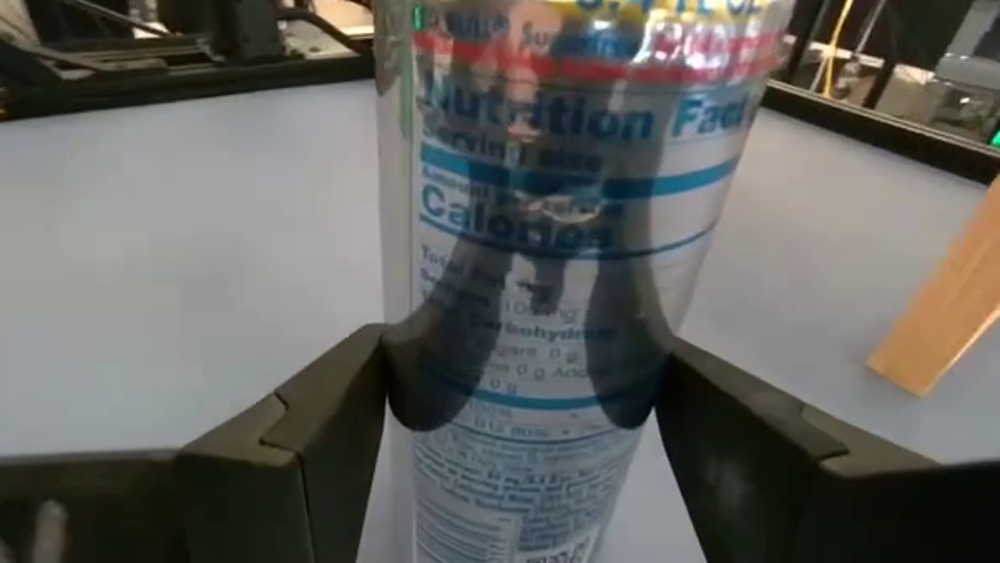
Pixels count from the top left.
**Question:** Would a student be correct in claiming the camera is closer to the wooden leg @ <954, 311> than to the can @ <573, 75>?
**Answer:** no

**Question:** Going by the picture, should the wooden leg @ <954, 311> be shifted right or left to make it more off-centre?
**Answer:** right

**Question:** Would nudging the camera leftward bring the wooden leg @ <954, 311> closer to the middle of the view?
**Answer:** no

